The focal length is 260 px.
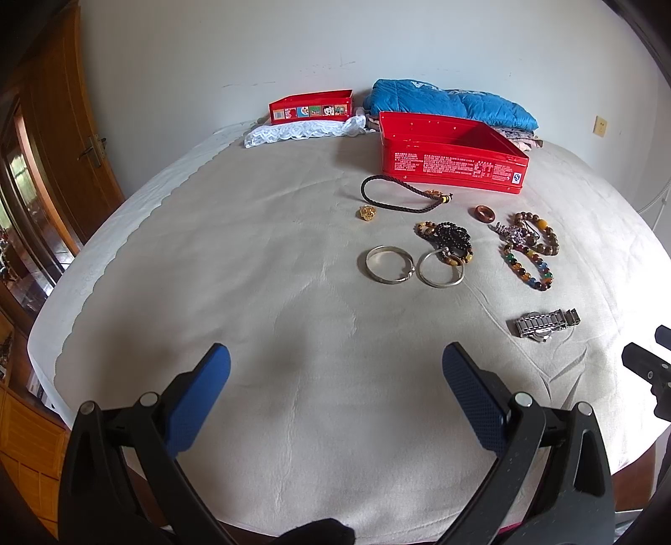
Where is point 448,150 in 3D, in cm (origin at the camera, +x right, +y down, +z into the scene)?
(16.2, -18.2, 31.9)

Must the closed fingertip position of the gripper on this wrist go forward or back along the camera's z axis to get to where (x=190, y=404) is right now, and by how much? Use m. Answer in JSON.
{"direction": "back", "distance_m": 0.063}

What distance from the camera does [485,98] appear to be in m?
0.483

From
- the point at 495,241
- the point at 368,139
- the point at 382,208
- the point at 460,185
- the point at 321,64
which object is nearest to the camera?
the point at 495,241

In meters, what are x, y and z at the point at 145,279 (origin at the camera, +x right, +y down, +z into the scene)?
(-0.245, 0.005, 0.263)

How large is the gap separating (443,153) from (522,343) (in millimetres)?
282

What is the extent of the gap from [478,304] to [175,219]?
43.5cm

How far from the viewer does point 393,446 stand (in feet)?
0.449

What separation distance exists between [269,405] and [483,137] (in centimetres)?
62.6

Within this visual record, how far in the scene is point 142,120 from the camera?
2.573 feet

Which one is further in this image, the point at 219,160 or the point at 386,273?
the point at 219,160

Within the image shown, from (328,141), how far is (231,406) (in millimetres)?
546

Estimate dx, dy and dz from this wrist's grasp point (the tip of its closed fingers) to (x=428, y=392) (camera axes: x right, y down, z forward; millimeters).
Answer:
(65, 47, 29)

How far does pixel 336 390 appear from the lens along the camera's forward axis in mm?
168

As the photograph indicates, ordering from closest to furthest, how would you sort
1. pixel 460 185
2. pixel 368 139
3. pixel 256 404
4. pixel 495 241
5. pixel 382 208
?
pixel 256 404 → pixel 495 241 → pixel 382 208 → pixel 460 185 → pixel 368 139

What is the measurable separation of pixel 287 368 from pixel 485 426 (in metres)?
0.149

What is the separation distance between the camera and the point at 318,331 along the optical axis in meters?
0.203

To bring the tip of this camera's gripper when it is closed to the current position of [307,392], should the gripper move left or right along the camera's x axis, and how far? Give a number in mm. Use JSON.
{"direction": "left", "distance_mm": 21}

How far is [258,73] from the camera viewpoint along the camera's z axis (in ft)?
2.247

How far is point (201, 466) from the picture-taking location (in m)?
0.127

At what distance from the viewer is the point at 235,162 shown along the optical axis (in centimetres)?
49.9

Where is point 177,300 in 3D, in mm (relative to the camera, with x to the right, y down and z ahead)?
(-169, 27, 235)

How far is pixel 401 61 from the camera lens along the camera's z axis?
2.033 feet

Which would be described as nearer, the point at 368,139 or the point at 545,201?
the point at 545,201

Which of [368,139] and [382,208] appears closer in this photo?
[382,208]

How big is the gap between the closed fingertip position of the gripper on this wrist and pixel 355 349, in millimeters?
64

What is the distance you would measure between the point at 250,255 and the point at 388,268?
150 millimetres
